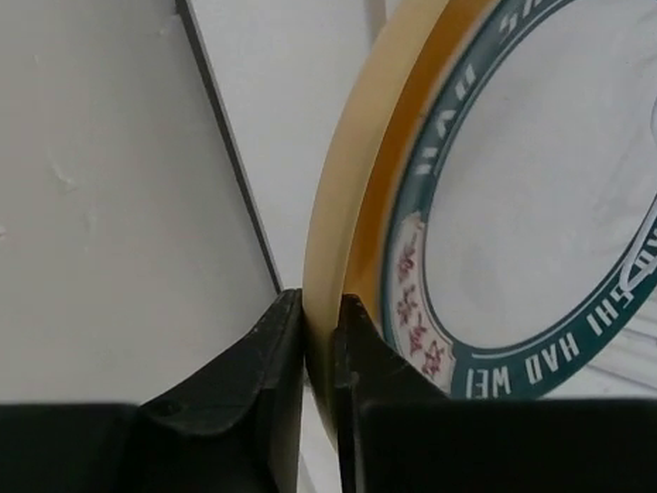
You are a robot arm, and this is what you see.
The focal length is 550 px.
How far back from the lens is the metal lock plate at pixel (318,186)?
no metal lock plate in view
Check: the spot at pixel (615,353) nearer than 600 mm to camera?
yep
